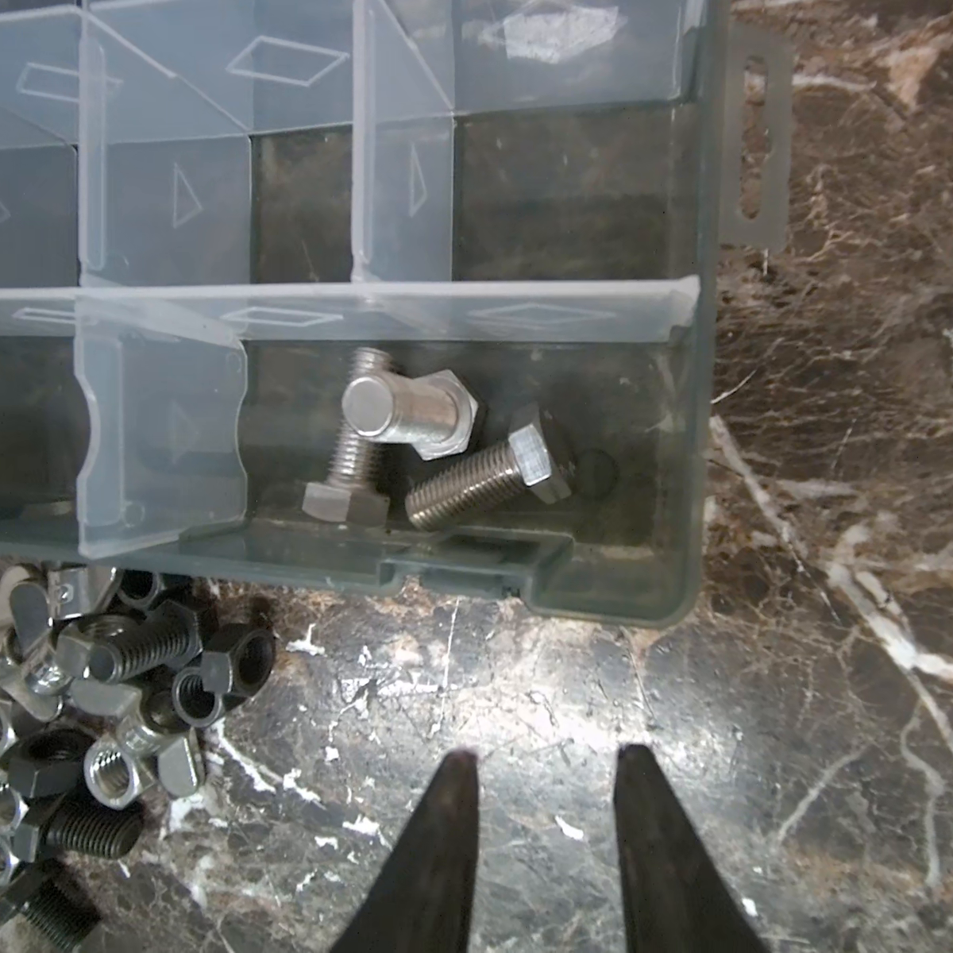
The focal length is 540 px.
<question>Which side edge of the frame is the black hex-headed metal bolt at <32, 898> farthest from: left or right?</question>
<answer>right</answer>
<question>In the camera image, which side of the black hex-headed metal bolt at <32, 898>, right or left, is the one nearer the gripper?</question>
<answer>right</answer>
<question>Which is nearer to bumping into the top border of the picture: the black hex-headed metal bolt at <32, 898> or the silver hex-headed screw at <424, 411>?</question>
<answer>the silver hex-headed screw</answer>
